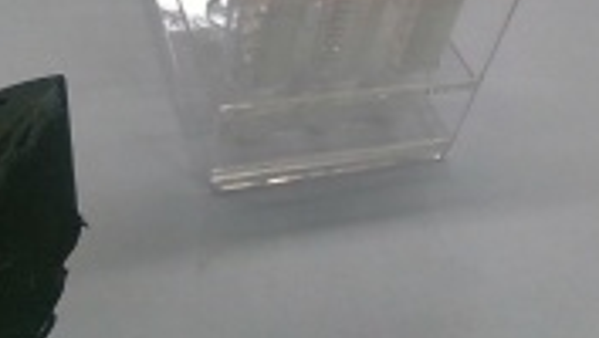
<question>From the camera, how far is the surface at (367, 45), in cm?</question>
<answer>Close to 19 centimeters.</answer>
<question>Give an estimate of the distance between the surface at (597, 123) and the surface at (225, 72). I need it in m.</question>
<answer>Estimated: 0.14 meters.</answer>
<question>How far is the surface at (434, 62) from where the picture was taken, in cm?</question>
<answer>21 centimeters from the camera.</answer>
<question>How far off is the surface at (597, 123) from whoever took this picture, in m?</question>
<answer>Roughly 0.26 meters from the viewpoint.</answer>
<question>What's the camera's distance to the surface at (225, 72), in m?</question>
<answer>Depth: 0.19 meters.</answer>
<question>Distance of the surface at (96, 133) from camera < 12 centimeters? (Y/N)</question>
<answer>N.</answer>
